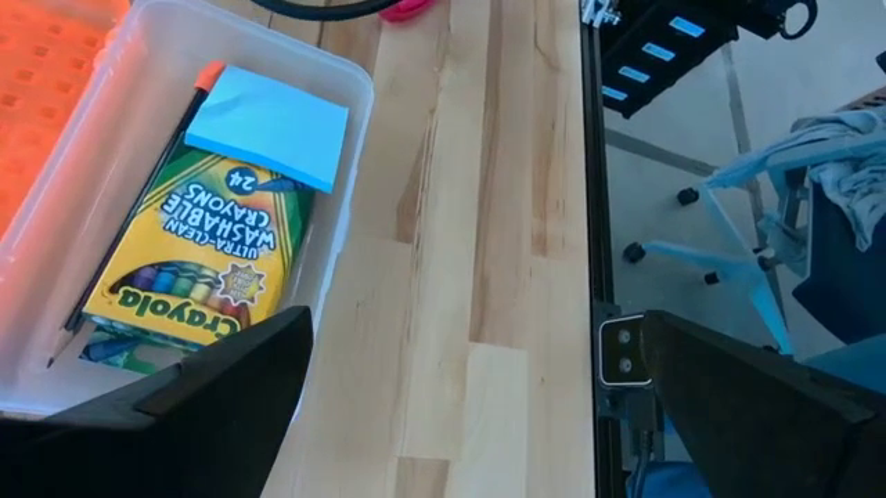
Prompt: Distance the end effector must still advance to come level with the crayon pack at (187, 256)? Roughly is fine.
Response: 10 cm

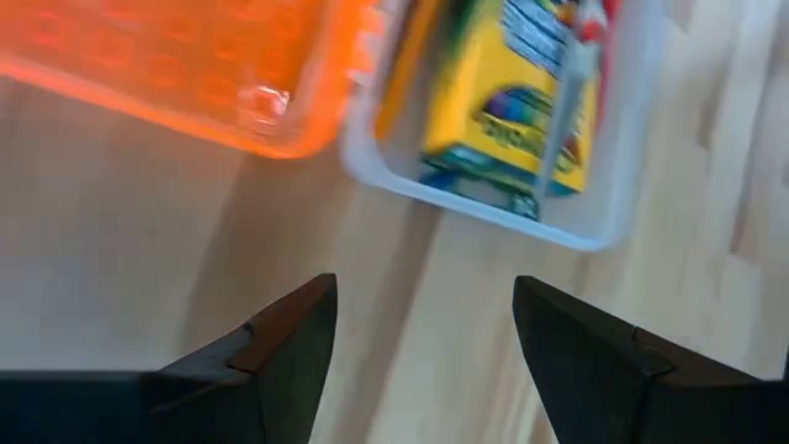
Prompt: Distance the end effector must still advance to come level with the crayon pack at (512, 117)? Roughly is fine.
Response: 8 cm

